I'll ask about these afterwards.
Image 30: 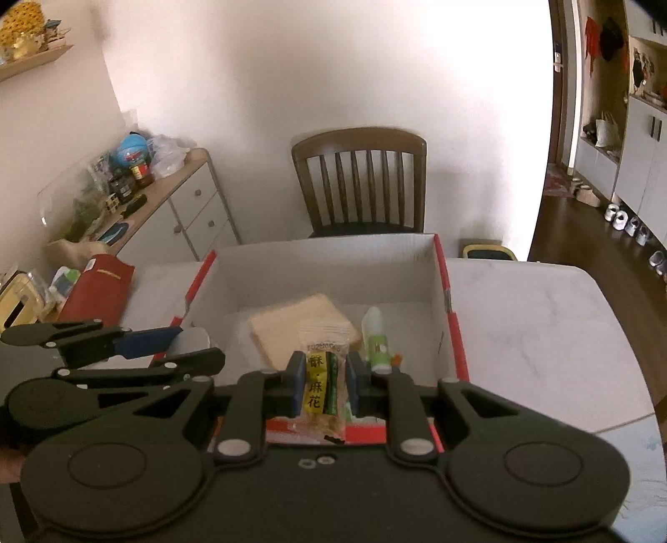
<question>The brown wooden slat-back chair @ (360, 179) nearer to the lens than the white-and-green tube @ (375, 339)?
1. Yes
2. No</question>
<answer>2</answer>
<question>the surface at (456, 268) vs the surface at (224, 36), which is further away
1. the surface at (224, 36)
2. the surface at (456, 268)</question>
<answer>1</answer>
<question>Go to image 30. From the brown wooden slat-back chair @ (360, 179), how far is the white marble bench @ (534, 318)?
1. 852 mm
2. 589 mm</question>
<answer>1</answer>
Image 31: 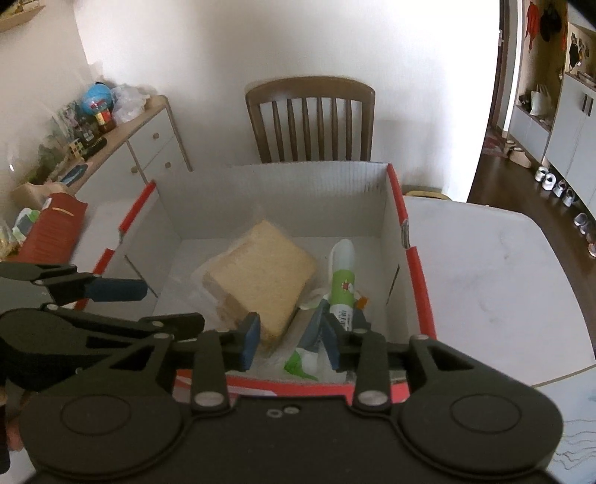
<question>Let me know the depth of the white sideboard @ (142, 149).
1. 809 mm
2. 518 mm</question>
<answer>1</answer>
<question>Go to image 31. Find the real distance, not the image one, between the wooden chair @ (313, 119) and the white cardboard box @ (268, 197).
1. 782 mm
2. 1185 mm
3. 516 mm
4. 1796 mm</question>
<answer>1</answer>
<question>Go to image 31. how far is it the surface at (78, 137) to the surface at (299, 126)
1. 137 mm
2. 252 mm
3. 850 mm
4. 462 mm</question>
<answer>3</answer>
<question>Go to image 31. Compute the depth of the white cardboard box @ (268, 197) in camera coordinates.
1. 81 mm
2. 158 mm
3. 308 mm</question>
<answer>3</answer>
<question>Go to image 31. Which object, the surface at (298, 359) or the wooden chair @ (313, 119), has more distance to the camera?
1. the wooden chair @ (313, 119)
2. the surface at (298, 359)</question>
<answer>1</answer>
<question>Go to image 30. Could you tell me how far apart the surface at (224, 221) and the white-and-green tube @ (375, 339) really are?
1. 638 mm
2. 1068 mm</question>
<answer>2</answer>
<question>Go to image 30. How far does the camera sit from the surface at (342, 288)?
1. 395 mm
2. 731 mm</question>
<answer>1</answer>
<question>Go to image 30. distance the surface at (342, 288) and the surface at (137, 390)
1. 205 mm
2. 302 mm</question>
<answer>2</answer>
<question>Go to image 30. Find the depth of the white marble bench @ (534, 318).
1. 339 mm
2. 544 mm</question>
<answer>1</answer>
